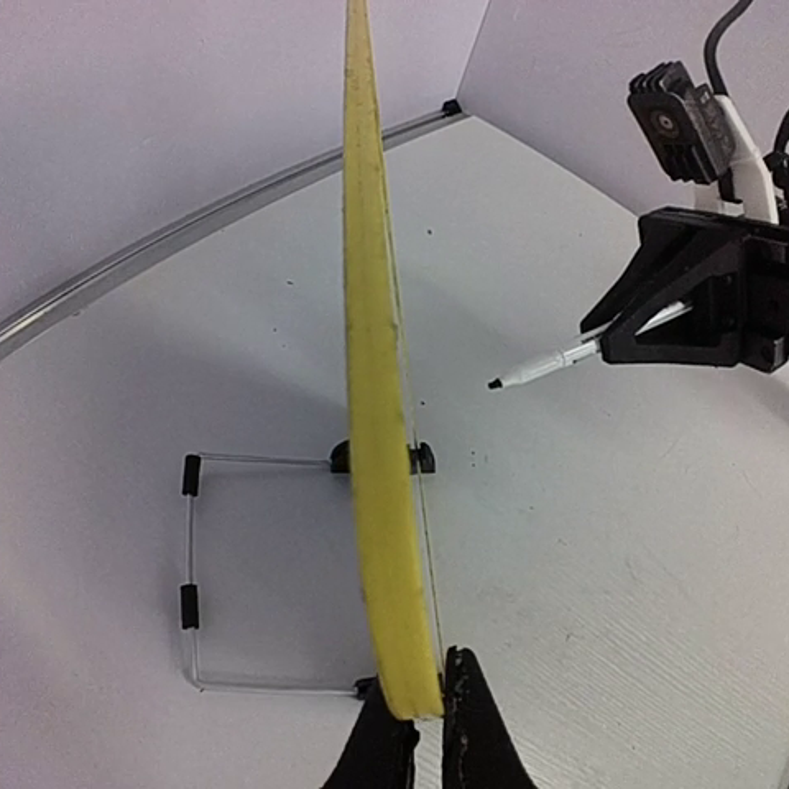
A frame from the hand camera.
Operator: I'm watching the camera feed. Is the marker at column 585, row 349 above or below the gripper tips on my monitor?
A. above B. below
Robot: A
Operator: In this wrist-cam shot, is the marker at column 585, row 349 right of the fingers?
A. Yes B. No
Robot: A
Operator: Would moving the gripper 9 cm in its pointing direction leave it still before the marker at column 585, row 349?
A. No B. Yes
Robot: B
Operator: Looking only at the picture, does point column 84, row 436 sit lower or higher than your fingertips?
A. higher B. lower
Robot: A
